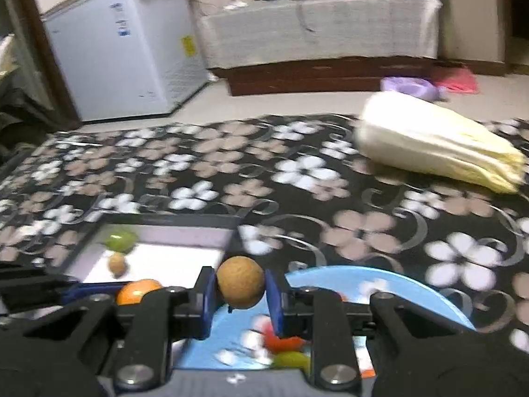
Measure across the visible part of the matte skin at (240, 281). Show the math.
Actual span ~ 2.2 cm
Edges: (240, 256), (240, 309)
Span in pixels = 309 - 256 = 53 px
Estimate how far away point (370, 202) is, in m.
0.347
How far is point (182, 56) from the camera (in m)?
2.014
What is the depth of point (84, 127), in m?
2.212
